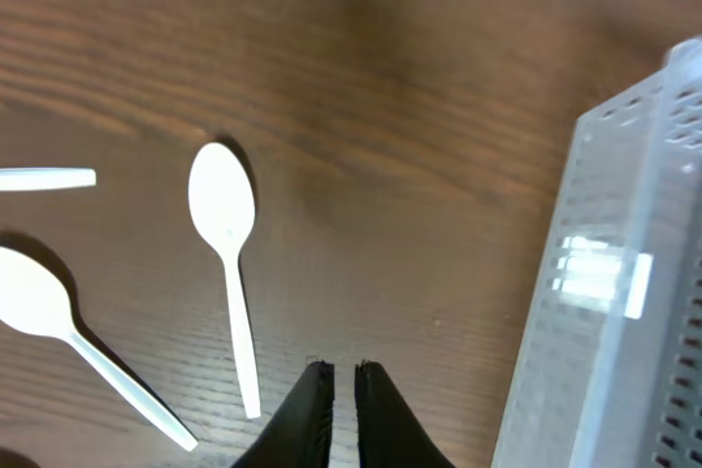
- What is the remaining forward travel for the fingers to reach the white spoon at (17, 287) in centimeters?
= 13.1
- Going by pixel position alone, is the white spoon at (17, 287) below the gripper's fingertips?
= no
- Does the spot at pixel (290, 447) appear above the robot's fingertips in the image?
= no
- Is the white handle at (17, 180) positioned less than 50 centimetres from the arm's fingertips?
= yes
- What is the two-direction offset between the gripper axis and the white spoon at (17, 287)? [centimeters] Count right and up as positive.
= -18.5, -6.1
